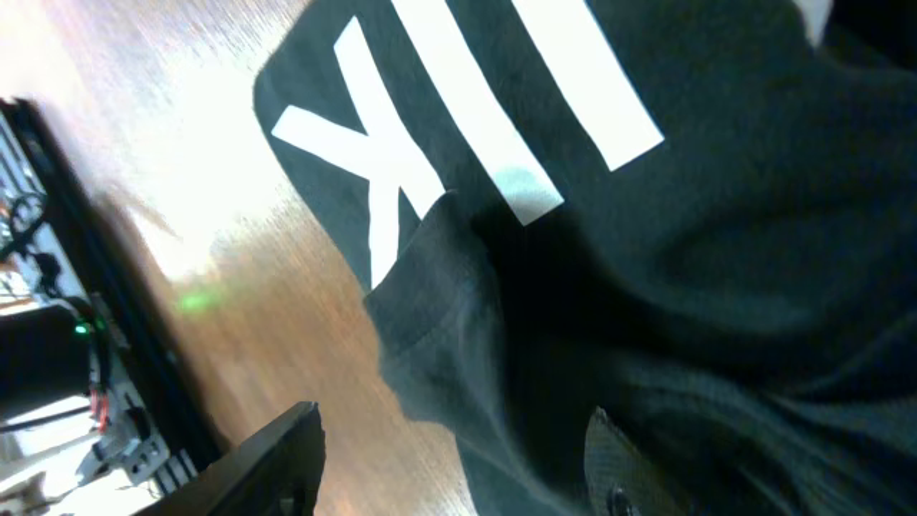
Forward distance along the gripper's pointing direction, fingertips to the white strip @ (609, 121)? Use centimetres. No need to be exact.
about 4 cm
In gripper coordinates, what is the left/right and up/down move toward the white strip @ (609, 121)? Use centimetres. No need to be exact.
right 4 cm; up 6 cm
